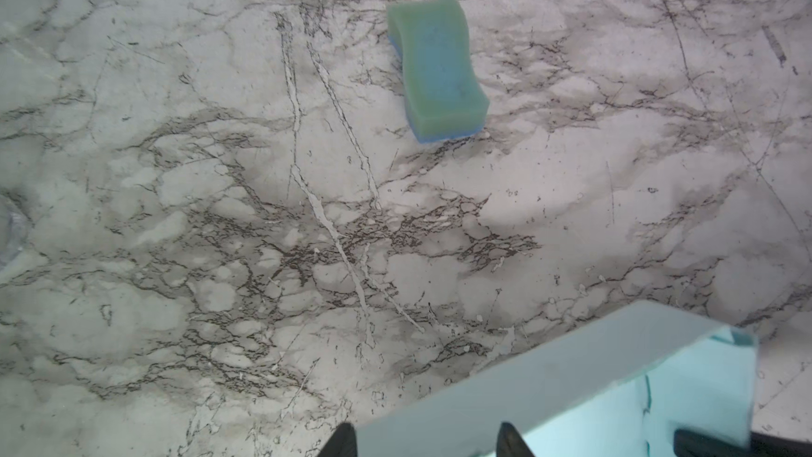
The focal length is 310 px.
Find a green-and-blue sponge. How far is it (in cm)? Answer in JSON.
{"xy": [435, 72], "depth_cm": 25.2}
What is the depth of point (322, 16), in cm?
30.0
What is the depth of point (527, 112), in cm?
28.3
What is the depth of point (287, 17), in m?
0.299
